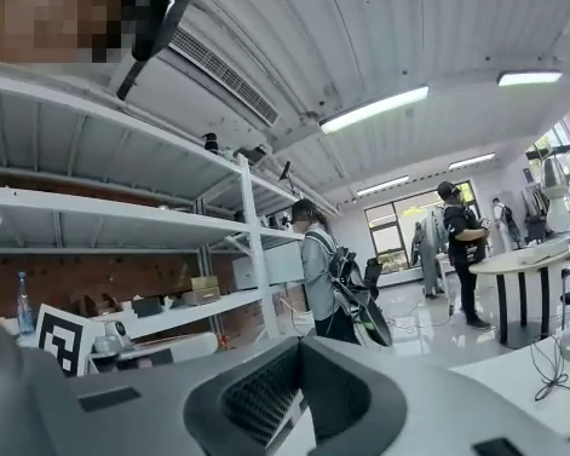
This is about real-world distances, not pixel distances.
- How long would a straight line from the point at (205, 280) to the point at (281, 91) be? Roughly is fine. Answer in a sentence.
- The point at (205, 280) and the point at (281, 91) are 2.0 m apart.
- If you stretched a string from the point at (142, 249) straight to the point at (214, 211), how long would it be? Roughly is fine. Answer in a sentence.
- The vector from the point at (142, 249) to the point at (214, 211) has a length of 0.8 m.
- Need depth of the point at (203, 175) from the camera. Roughly is fine. Answer in a sentence.
- The distance between the camera and the point at (203, 175) comes out to 1.3 m.
- Estimate the extra distance from the camera to the point at (214, 211) compared with the point at (142, 249). Roughly is fine. Answer in a sentence.
- Seen from the camera, the point at (214, 211) lies further off than the point at (142, 249) by about 0.7 m.
- Depth estimate for the point at (383, 113), please. Roughly is fine. Answer in a sentence.
- The distance between the camera and the point at (383, 113) comes out to 2.1 m.
- I'm trying to tell which is farther from the camera, the point at (281, 91) or the point at (205, 280). Answer in a sentence.
- Looking at the point at (281, 91) and the point at (205, 280), the one further back is the point at (281, 91).
- For the log: distance between the point at (203, 175) and the point at (383, 113)? Roughly is fine. Answer in a sentence.
- The segment joining the point at (203, 175) and the point at (383, 113) has a length of 2.4 m.
- the depth at the point at (345, 253)? Roughly is fine. Answer in a sentence.
- Measured from the camera, the point at (345, 253) is 1.2 m away.
